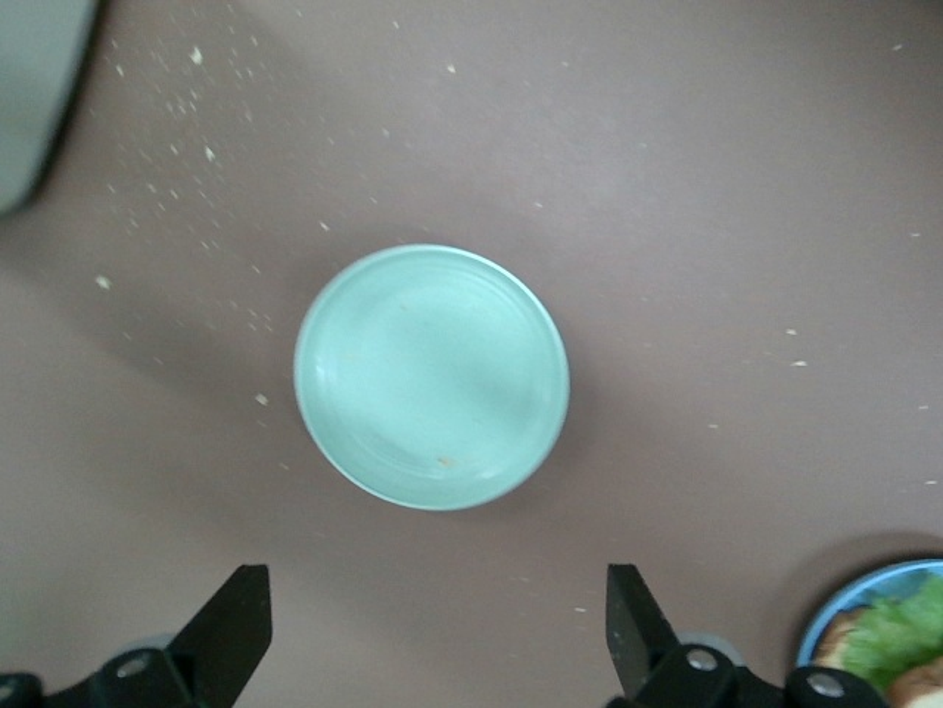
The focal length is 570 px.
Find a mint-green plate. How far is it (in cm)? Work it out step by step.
Location: (433, 376)
Edge pixels: (295, 377), (568, 377)
Apparent span = 568 - 295 = 273 px
True span ~ 20.3 cm
Depth = focal length * true span / apparent span = 570 * 20.3 / 273 = 42.4 cm
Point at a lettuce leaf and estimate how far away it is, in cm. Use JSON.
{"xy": [895, 637], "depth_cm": 42.7}
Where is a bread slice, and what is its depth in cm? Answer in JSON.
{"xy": [830, 649], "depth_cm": 44.1}
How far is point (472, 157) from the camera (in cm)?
40.3
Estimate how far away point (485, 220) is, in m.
0.412
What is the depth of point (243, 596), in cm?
13.4
